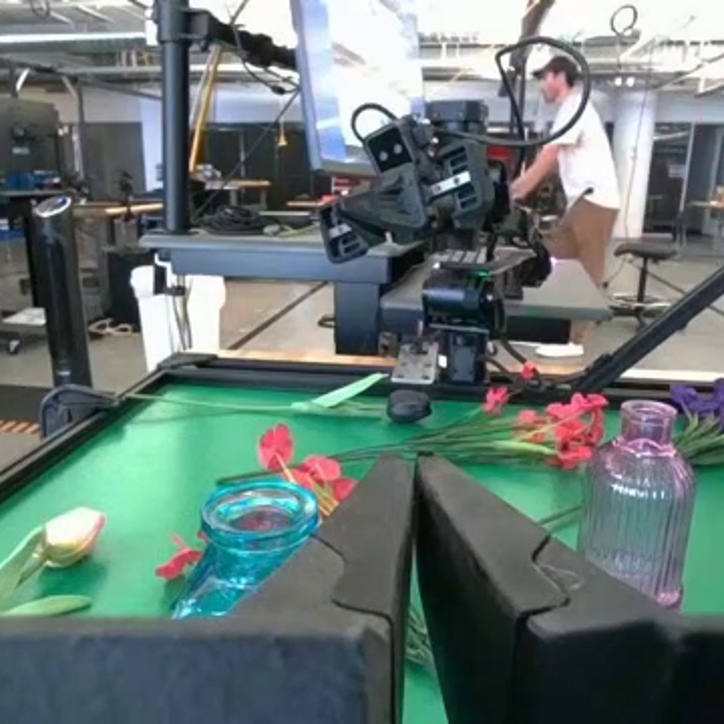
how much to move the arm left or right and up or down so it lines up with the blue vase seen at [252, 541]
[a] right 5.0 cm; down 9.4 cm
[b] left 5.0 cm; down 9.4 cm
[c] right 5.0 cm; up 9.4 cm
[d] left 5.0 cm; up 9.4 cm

[b]

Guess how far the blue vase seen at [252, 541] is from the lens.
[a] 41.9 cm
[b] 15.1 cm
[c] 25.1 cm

[c]

